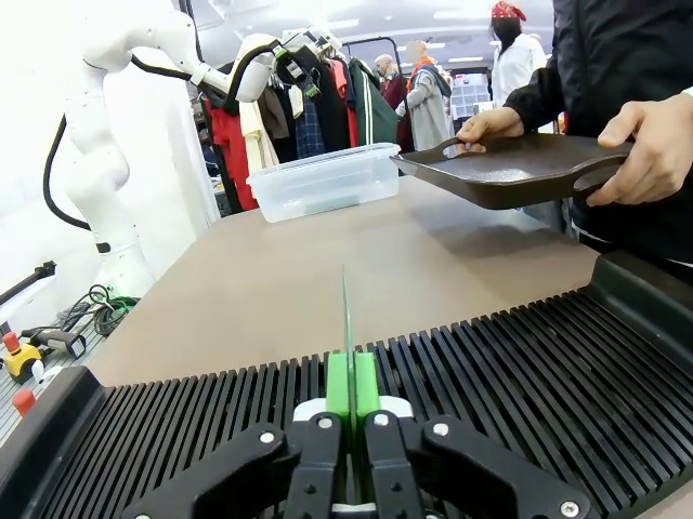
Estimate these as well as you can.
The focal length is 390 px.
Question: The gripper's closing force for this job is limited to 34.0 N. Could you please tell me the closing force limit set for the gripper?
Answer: 34.0 N

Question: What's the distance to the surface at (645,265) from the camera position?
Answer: about 23.8cm

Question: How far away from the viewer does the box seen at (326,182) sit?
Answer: about 76.8cm

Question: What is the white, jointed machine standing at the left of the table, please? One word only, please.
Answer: Robot

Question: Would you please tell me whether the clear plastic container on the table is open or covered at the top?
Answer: Open at the top

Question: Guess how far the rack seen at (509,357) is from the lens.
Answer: about 23.0cm

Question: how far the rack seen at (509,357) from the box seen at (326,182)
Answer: about 60.2cm

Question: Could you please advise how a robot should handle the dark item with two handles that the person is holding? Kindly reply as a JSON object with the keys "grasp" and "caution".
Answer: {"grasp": "Hold it firmly by its handles and keep it level", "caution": "Wait until the person is ready to let go, and keep clear of their hands"}

